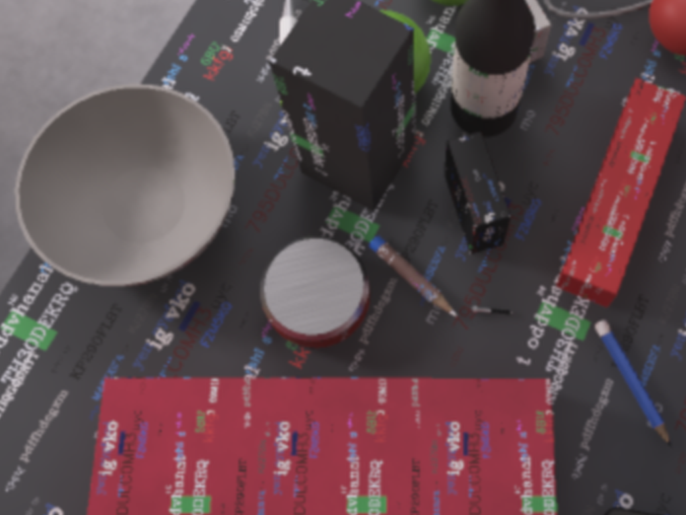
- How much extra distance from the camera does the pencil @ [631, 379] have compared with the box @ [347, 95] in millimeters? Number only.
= 119
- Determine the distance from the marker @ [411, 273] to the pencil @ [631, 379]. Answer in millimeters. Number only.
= 194
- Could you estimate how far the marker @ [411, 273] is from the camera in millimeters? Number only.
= 786
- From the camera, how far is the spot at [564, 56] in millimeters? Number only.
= 848
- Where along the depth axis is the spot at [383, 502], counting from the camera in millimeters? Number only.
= 702
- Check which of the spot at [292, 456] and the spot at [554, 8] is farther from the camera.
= spot at [554, 8]
